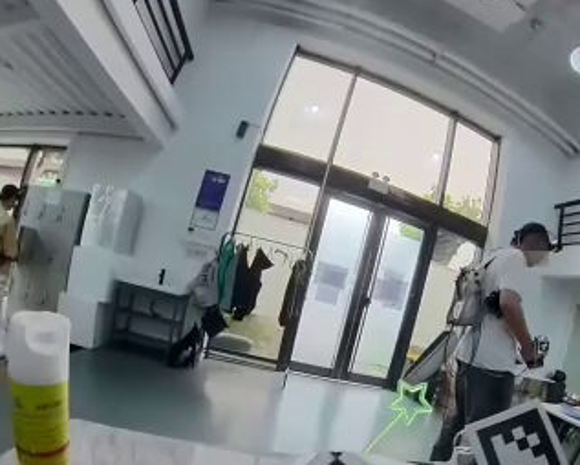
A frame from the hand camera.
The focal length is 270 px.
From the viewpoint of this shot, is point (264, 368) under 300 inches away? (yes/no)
Yes.
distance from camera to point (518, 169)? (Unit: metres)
Around 3.569 metres.
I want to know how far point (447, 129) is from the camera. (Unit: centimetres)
Approximately 395.6 centimetres.
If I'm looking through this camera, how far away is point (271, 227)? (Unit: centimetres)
344.4 centimetres or so.
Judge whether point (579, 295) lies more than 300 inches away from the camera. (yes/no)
No.
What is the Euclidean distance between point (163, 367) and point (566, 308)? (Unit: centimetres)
Best guess: 600.1 centimetres.
